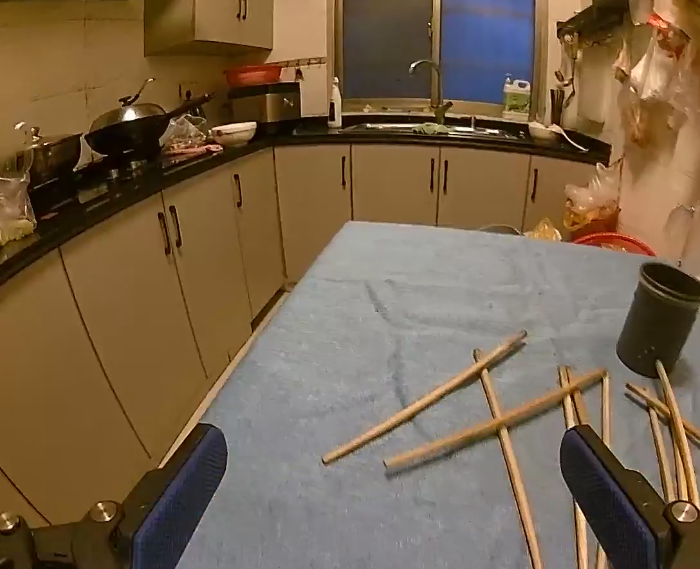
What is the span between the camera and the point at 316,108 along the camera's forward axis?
6.720 feet

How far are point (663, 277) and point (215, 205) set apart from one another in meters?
1.278

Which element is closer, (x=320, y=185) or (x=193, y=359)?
(x=193, y=359)

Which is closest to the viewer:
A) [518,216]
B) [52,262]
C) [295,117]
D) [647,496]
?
[647,496]

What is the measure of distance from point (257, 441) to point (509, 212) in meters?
1.498

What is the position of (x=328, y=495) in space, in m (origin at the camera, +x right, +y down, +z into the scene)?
(-0.017, 0.139, 0.237)

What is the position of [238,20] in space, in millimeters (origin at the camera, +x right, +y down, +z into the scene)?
(-568, -1277, 1550)

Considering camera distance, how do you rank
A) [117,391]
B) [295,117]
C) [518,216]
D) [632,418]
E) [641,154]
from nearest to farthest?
[632,418] < [117,391] < [641,154] < [518,216] < [295,117]

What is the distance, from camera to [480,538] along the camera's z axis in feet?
0.652

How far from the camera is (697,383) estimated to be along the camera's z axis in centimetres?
29.1

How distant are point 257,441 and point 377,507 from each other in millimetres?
106

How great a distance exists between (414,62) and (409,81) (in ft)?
0.383

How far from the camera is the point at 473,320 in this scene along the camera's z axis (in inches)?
16.50

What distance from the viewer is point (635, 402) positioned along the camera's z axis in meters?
0.285

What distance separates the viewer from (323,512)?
0.225m

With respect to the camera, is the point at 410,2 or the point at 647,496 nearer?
the point at 647,496

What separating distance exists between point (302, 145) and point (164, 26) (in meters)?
0.862

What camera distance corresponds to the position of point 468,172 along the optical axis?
4.911ft

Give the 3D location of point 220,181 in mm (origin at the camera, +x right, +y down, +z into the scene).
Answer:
(-458, -364, 1308)

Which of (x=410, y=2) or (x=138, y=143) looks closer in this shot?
(x=138, y=143)

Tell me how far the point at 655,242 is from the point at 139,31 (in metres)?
2.133

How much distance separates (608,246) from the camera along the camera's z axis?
0.950 metres

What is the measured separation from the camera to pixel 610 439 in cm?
25.3
